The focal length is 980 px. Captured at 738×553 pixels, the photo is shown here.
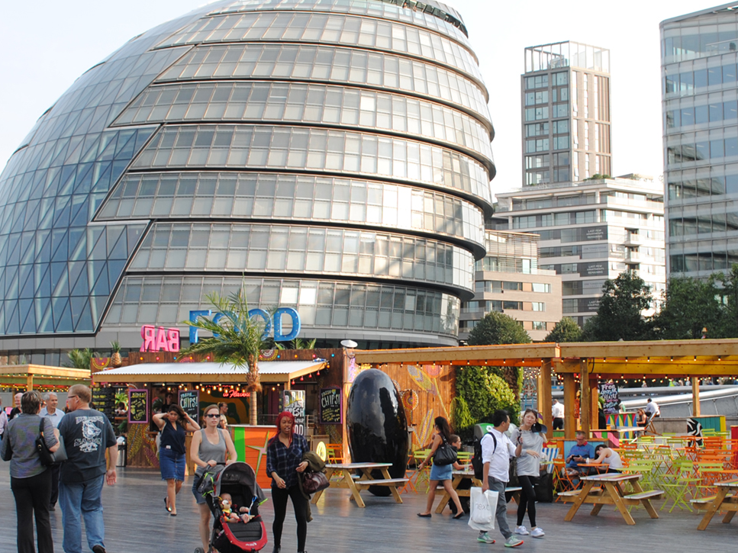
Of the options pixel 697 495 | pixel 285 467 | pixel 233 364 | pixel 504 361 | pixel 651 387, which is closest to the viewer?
pixel 285 467

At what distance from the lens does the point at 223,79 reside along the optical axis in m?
64.7

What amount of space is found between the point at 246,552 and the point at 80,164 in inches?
2327

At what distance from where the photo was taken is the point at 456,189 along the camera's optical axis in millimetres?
68507

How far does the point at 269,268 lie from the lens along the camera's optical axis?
61514 millimetres

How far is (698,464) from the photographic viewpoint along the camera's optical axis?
17.6 metres

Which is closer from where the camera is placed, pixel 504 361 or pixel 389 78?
pixel 504 361

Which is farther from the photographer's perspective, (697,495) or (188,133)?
(188,133)

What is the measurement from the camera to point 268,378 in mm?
28527

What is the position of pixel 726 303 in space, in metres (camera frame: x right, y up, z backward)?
(26.14, -2.01, -70.97)

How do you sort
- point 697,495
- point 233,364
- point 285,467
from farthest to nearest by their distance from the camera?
point 233,364 > point 697,495 > point 285,467

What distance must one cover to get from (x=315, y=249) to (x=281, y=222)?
9.20 feet

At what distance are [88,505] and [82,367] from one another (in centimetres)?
4034

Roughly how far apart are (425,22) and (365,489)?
56686 mm

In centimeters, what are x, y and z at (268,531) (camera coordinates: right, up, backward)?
(-149, -377, -1463)

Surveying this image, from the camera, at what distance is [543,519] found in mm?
15851

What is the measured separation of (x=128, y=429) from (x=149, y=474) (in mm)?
4270

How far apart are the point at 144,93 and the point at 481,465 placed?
56.6m

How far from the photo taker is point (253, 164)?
61.9 meters

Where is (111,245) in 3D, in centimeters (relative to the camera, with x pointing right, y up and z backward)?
(-1625, 199, -6281)

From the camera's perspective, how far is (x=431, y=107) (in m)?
68.1

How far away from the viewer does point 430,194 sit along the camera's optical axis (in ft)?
221

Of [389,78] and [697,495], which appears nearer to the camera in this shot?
[697,495]
